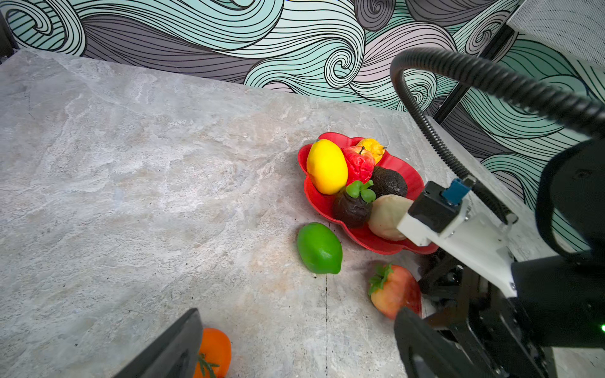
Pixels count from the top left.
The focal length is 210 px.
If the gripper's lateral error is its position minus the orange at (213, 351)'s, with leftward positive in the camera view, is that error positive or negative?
Negative.
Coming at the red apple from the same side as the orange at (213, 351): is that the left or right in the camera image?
Left.
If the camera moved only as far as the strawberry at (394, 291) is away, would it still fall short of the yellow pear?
Yes.
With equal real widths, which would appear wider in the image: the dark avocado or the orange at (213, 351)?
The orange.
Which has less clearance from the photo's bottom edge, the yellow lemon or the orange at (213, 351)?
The orange.
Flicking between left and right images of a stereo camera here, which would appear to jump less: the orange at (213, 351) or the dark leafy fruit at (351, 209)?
The dark leafy fruit.
